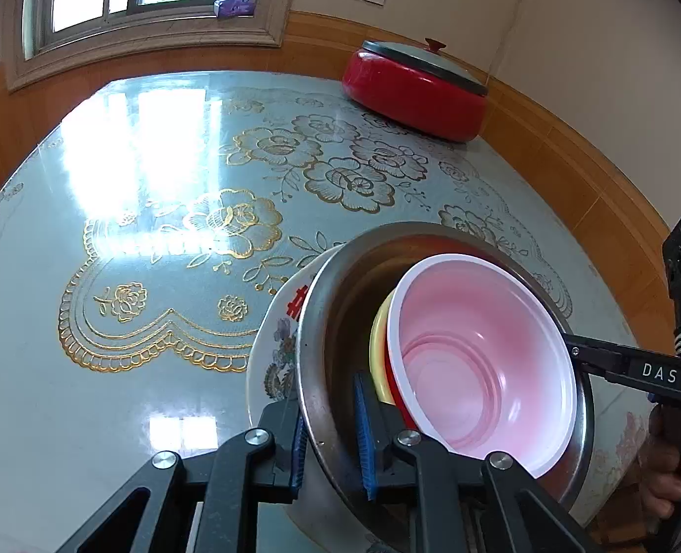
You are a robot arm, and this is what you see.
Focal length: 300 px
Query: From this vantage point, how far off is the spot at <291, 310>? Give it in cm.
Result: 13.7
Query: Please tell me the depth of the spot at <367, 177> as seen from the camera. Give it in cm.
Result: 35.8
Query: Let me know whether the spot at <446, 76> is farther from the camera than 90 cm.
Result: no
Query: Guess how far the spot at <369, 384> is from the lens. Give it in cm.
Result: 10.3
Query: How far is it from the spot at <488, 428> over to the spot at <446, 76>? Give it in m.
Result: 0.579
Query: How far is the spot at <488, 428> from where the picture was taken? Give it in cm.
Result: 13.9
